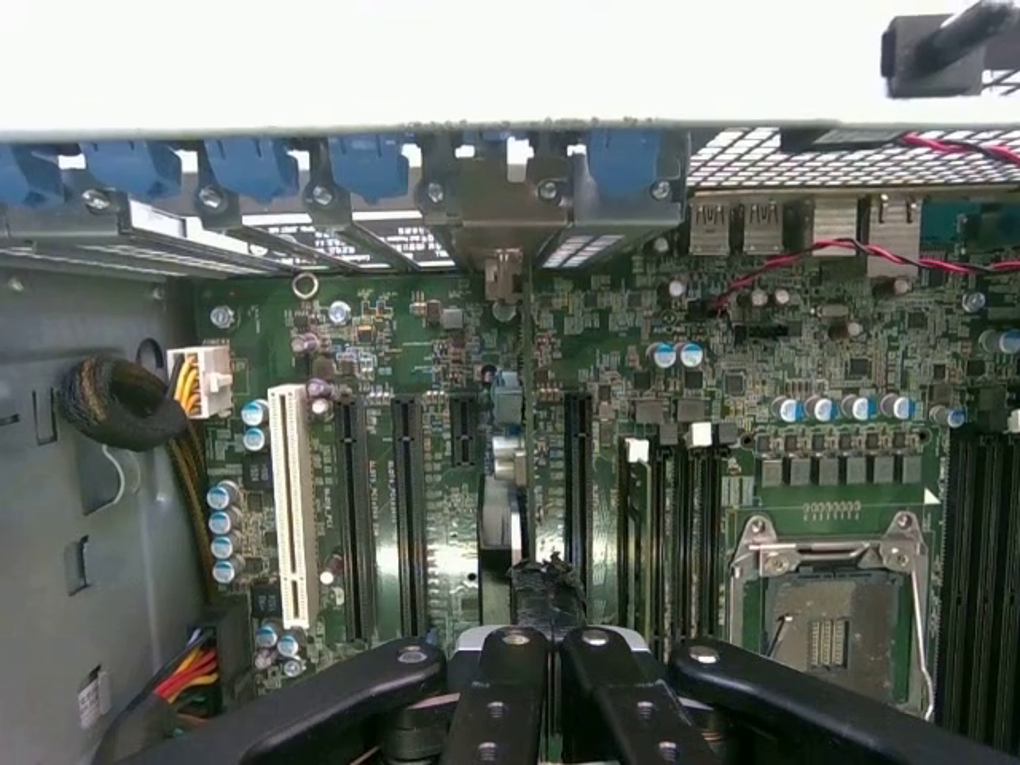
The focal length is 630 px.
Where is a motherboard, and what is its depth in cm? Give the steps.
Position in the image: (721, 442)
Opposite edges: (206, 436), (949, 463)
Apparent size = sqrt((949 - 206)^2 + (463 - 436)^2) = 743 px
Physical size ≈ 27.4 cm
Depth = focal length * physical size / apparent size = 630 * 27.4 / 743 = 23.2 cm
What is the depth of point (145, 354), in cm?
20.3
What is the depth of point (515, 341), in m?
0.23
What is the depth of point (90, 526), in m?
0.18
